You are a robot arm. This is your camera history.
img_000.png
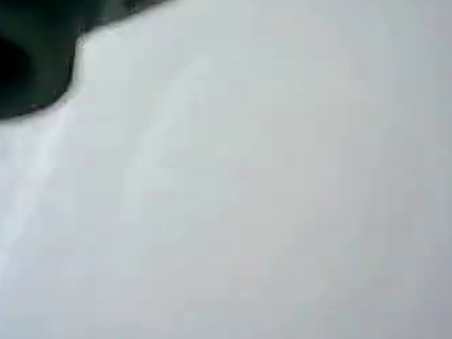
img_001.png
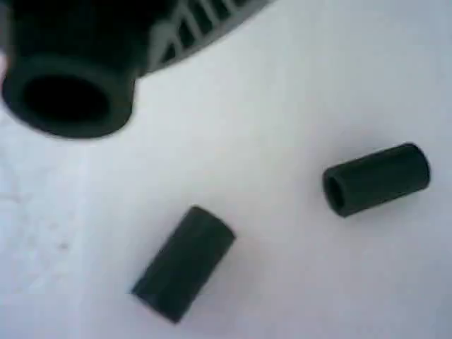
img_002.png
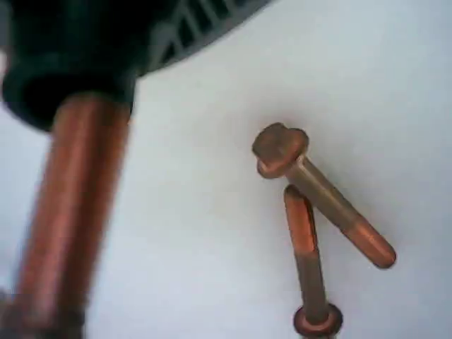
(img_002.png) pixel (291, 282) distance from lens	19 cm
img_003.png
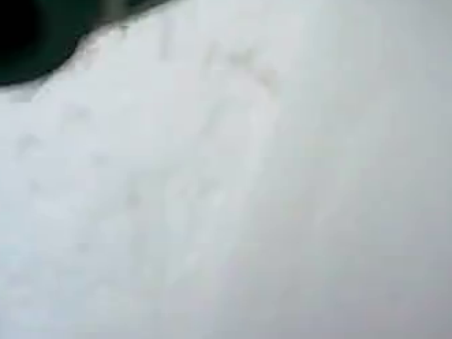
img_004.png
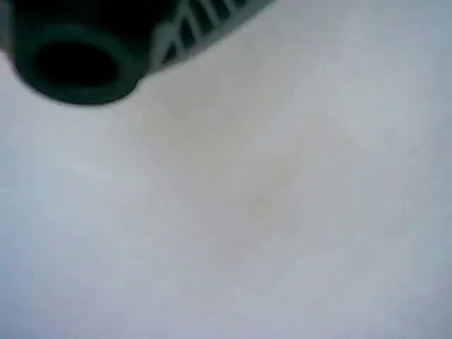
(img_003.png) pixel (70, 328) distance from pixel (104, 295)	2 cm
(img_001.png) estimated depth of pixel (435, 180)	23 cm
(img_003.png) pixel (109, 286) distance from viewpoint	25 cm
